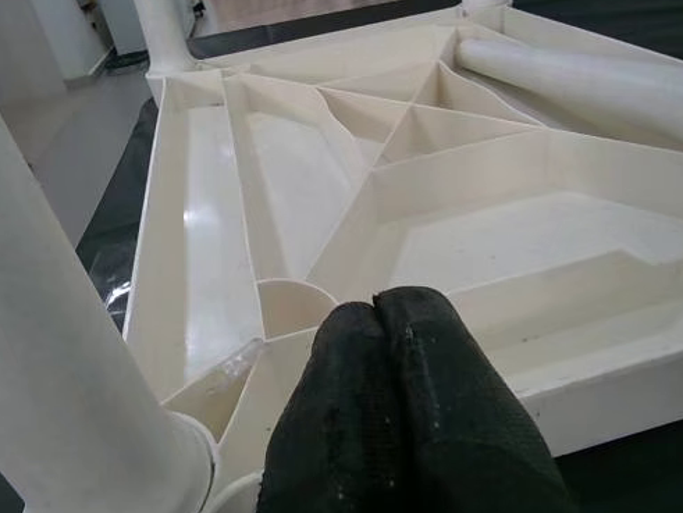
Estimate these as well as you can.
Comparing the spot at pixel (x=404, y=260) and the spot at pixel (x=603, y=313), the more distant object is the spot at pixel (x=404, y=260).
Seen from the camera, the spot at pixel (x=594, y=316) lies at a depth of 179 mm.
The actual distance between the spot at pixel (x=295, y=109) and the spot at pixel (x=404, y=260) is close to 219 mm.
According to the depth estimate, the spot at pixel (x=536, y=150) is 261 mm from the camera.
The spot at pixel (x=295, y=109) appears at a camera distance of 422 mm.
